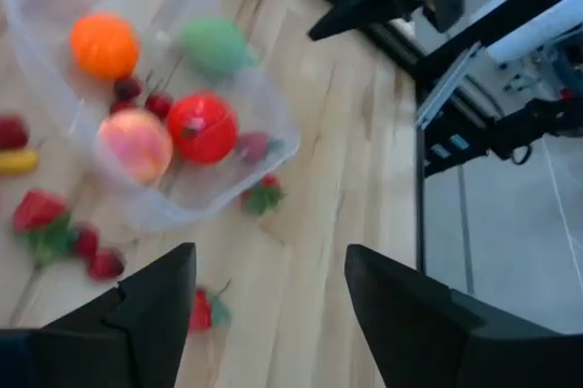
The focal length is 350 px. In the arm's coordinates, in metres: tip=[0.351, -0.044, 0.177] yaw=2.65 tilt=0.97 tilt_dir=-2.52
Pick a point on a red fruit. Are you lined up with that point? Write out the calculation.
Red fruit: at (8, 134)
Where the gripper would land if lowered straight down: (119, 324)
Gap right in the image ≈ -0.096 m
Gap up in the image ≈ 0.106 m
Image right, in the arm's axes = (cos(yaw), sin(yaw)) = (cos(2.65), sin(2.65)) = (-0.882, 0.472)
Image up, in the arm's axes = (-sin(yaw), cos(yaw)) = (-0.472, -0.882)
Move = gap right * image right + gap up * image up = -0.096 * (-0.882, 0.472) + 0.106 * (-0.472, -0.882) = (0.035, -0.139) m
Goal = tip + move = (0.351, -0.044) + (0.035, -0.139) = (0.386, -0.183) m
Distance to move = sqrt(0.035^2 + (-0.139)^2) = 0.143 m
Lined up (within 0.02 m)? 0.143 >= 0.02, so no
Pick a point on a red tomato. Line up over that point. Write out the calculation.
Red tomato: at (202, 120)
Where the gripper would land if lowered straight down: (119, 324)
Gap right in the image ≈ 0.024 m
Gap up in the image ≈ 0.144 m
Image right, in the arm's axes = (cos(yaw), sin(yaw)) = (cos(2.65), sin(2.65)) = (-0.882, 0.472)
Image up, in the arm's axes = (-sin(yaw), cos(yaw)) = (-0.472, -0.882)
Move = gap right * image right + gap up * image up = 0.024 * (-0.882, 0.472) + 0.144 * (-0.472, -0.882) = (-0.089, -0.116) m
Goal = tip + move = (0.351, -0.044) + (-0.089, -0.116) = (0.262, -0.160) m
Distance to move = sqrt((-0.089)^2 + (-0.116)^2) = 0.146 m
Lined up already (within 0.02 m)? 0.146 >= 0.02, so no
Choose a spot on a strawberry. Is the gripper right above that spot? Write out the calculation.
Strawberry: at (262, 197)
Where the gripper would land if lowered straight down: (119, 324)
Gap right in the image ≈ 0.102 m
Gap up in the image ≈ 0.112 m
Image right, in the arm's axes = (cos(yaw), sin(yaw)) = (cos(2.65), sin(2.65)) = (-0.882, 0.472)
Image up, in the arm's axes = (-sin(yaw), cos(yaw)) = (-0.472, -0.882)
Move = gap right * image right + gap up * image up = 0.102 * (-0.882, 0.472) + 0.112 * (-0.472, -0.882) = (-0.143, -0.051) m
Goal = tip + move = (0.351, -0.044) + (-0.143, -0.051) = (0.208, -0.095) m
Distance to move = sqrt((-0.143)^2 + (-0.051)^2) = 0.152 m
Lined up (within 0.02 m)? 0.152 >= 0.02, so no
